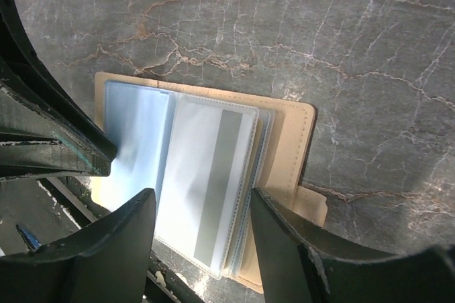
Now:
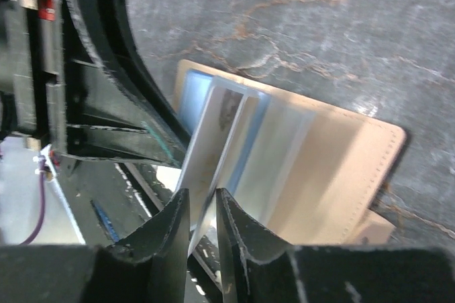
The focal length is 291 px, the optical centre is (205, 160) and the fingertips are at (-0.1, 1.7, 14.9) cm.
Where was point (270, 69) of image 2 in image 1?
[174, 65]
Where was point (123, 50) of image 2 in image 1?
[17, 56]
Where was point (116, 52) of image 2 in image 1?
[8, 59]
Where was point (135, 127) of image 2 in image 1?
[45, 139]
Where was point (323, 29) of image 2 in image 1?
[215, 24]
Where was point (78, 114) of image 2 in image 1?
out of view
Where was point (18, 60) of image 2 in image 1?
out of view
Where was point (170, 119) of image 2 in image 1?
[84, 126]
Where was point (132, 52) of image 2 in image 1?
[30, 58]
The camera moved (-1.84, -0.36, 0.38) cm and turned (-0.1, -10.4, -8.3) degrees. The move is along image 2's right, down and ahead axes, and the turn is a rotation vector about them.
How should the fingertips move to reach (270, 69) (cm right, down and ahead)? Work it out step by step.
Same point in image 1: (174, 65)
Lens distortion: small
Without the rotation = (174, 65) rotated by (0.1, 10.4, 8.3) degrees = (241, 65)
Parallax in x = 241 - 270 = -29 px
Pixels from centre = 241 - 205 = 36 px
Depth = (focal length × move right - pixels from centre × move ahead) / parallax = (291 × (-1.84) - 36 × 0.38) / (-29) = (-535.44 - 13.68) / (-29) = -549.12 / (-29) = 18.9 cm
Right of the camera = (x - centre x) × depth / focal length = (270 - 205) × 18.9 / 291 = 4.2 cm
Down from the camera = (y - centre y) × depth / focal length = (69 - 160) × 18.9 / 291 = -5.9 cm
From the fingertips = (right, down, depth) - fingertips = (4.2, -5.9, 18.9) - (-0.1, 1.7, 14.9) = (4.3, -7.6, 4.0) cm
Is that point where the fingertips would close? no
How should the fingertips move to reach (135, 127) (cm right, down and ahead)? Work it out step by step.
Same point in image 1: (45, 139)
Lens distortion: too large to triangulate
Depth ≈ 18.4 cm
Right of the camera = (x - centre x) × depth / focal length = (135 - 205) × 18.4 / 291 = -4.4 cm
Down from the camera = (y - centre y) × depth / focal length = (127 - 160) × 18.4 / 291 = -2.1 cm
From the fingertips = (right, down, depth) - fingertips = (-4.4, -2.1, 18.4) - (-0.1, 1.7, 14.9) = (-4.3, -3.8, 3.5) cm
Is that point where the fingertips would close? no
